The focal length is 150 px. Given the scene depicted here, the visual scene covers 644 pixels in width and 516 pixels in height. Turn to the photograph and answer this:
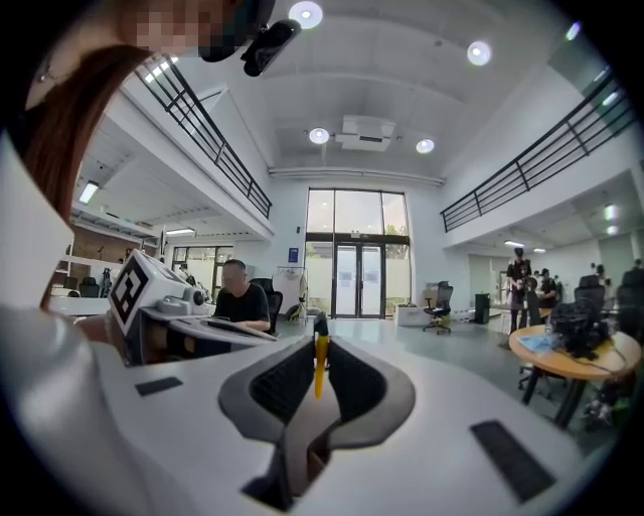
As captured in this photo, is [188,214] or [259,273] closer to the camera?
[188,214]

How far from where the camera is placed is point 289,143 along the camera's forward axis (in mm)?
4187

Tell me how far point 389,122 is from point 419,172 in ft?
7.36

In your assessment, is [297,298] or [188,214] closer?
[188,214]

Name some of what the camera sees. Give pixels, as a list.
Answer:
- knife (320, 364)

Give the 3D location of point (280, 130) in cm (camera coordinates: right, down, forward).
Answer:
(-131.2, -387.9, 369.9)

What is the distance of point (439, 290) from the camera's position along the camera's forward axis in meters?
3.02

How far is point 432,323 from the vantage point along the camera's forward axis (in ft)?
10.66

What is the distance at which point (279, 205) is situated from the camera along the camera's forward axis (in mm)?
4575

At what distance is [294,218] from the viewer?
4.51 metres

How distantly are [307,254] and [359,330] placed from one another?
2.56 metres

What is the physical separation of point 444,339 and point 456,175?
4684 millimetres

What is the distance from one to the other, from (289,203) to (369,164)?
292.9 centimetres

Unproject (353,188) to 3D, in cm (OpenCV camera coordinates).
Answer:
(100.3, -235.9, 479.9)

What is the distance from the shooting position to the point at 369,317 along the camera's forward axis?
4223 millimetres

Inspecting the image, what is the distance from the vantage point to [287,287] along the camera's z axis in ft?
13.40

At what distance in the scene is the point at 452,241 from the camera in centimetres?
379.3
